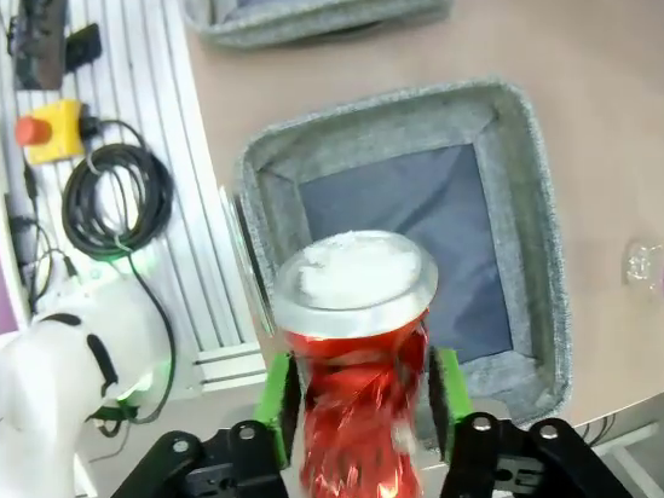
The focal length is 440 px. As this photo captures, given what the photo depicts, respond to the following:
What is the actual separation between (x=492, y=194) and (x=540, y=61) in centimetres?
14.3

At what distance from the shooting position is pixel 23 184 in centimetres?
53.3

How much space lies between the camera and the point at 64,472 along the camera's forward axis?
300 mm

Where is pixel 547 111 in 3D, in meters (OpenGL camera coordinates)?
(0.203, 0.132, -0.369)

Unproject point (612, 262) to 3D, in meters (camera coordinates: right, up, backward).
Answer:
(0.289, -0.013, -0.390)

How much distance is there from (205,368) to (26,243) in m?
0.330

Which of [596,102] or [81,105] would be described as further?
[81,105]

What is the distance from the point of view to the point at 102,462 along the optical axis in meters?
0.681

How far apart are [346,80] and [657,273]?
344mm

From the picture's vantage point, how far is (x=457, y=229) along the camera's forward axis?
0.383 m

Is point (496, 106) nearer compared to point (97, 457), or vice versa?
point (496, 106)

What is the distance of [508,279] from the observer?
1.265 feet

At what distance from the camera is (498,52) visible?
36.2cm

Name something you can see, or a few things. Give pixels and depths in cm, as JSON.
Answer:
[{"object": "red can", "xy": [358, 363], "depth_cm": 12.0}]

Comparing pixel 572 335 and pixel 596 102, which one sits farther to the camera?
pixel 572 335

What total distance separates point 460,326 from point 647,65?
0.349 m

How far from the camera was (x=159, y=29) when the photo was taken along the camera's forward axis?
50.4cm

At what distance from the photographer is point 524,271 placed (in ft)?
1.242
